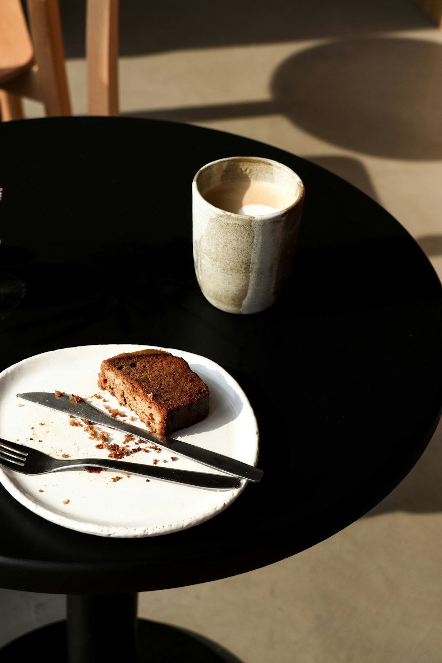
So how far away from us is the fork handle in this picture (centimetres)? 74.7 cm
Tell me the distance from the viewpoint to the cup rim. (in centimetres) 92.1 cm
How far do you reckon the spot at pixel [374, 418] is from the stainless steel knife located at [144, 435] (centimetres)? 18.4 cm
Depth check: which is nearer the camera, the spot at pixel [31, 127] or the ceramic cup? the ceramic cup
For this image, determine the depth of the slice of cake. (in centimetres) 79.0 cm
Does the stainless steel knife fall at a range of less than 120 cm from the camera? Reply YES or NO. YES
